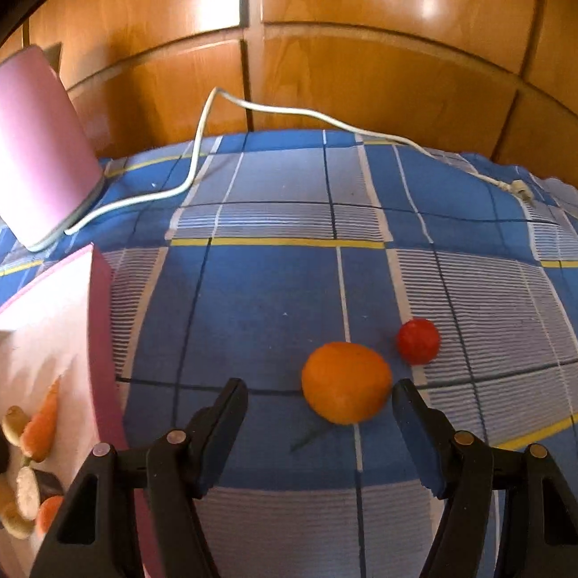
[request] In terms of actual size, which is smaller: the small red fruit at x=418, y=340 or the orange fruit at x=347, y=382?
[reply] small red fruit
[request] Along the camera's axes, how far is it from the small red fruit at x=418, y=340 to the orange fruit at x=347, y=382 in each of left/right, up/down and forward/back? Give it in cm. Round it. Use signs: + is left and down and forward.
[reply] (4, 1, -3)
